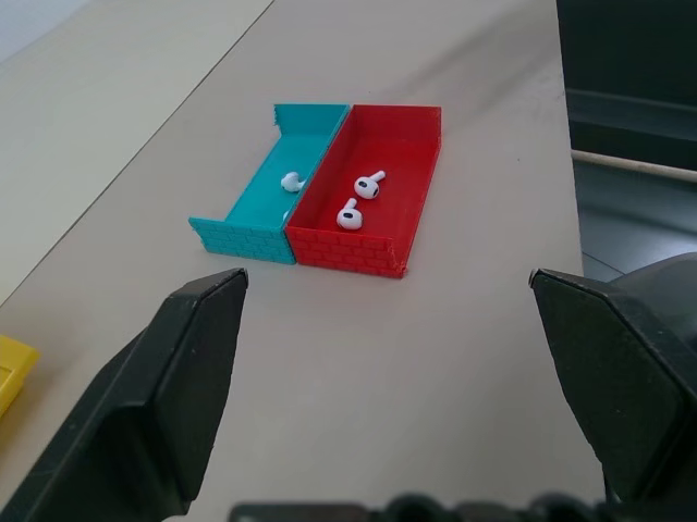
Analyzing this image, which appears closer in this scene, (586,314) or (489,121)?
(586,314)

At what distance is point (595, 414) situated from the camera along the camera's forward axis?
7.9cm

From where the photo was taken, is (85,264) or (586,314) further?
(85,264)

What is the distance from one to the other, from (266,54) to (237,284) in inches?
19.03

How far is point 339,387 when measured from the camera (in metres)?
0.222

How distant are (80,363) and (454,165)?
0.285 metres

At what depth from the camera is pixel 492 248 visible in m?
0.265

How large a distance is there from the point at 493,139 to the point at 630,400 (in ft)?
0.991

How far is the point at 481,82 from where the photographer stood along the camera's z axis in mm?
395

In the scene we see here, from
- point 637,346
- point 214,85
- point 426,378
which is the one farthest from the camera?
point 214,85

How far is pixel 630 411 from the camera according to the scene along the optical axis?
2.72 inches

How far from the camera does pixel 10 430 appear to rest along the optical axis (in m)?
0.236

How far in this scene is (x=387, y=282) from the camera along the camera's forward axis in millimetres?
262

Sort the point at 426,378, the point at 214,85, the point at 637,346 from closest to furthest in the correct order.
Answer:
the point at 637,346 < the point at 426,378 < the point at 214,85

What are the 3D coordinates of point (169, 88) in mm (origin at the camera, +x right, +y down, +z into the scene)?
(-204, -200, 484)

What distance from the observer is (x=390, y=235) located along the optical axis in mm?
282

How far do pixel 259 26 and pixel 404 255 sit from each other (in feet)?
1.478

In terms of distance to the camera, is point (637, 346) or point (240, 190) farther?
point (240, 190)

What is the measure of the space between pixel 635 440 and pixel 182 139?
0.425m

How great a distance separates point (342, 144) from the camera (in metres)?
0.329

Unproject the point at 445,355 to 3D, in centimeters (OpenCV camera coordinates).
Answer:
(5.0, 4.8, 22.3)

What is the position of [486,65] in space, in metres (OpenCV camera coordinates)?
(0.133, -0.192, 0.412)

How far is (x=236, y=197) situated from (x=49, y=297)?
151 mm
